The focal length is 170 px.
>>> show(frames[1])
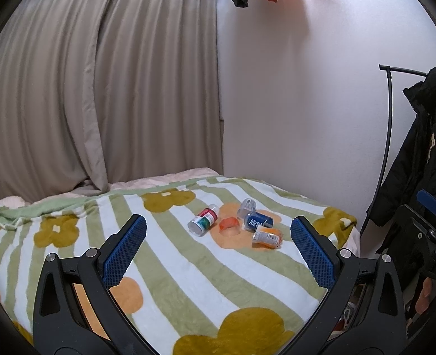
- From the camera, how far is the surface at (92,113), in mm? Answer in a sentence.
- Its depth is about 686 millimeters.
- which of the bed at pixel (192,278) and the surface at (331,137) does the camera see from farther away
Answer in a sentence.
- The surface at (331,137), it's more distant.
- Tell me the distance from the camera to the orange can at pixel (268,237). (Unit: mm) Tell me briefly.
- About 464 millimeters from the camera.
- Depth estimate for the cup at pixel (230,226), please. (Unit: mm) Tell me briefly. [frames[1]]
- 599 millimeters or so.
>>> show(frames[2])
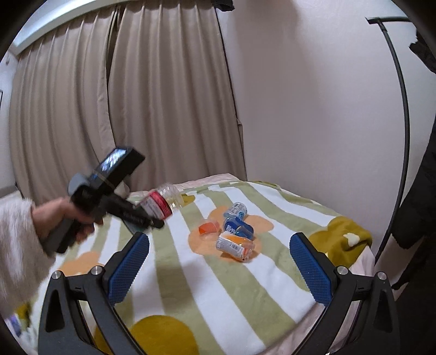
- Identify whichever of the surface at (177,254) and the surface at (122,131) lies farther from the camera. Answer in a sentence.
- The more distant is the surface at (122,131).
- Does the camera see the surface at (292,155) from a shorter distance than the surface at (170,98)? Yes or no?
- yes
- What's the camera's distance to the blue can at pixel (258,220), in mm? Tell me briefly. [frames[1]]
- Depth: 543 millimeters.
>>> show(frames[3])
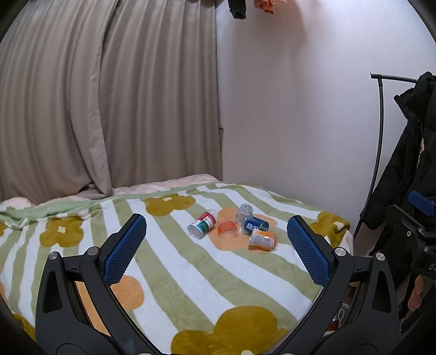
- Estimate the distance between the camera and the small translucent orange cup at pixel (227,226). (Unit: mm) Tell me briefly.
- Roughly 607 millimeters.
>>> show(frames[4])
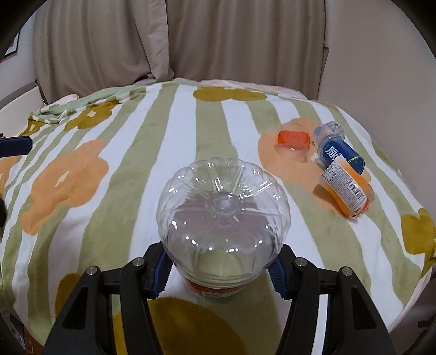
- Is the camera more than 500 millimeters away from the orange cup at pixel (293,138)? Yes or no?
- no
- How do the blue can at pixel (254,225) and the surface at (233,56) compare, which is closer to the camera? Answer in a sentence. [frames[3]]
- The blue can at pixel (254,225) is in front.
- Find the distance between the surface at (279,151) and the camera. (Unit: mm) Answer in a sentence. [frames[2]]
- The camera is 923 millimeters from the surface at (279,151).
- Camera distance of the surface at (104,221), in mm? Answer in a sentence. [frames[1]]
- Its depth is about 591 millimeters.
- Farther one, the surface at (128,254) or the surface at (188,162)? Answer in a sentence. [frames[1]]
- The farther one is the surface at (188,162).
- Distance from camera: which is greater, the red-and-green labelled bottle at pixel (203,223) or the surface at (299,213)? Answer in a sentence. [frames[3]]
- The surface at (299,213) lies farther out.
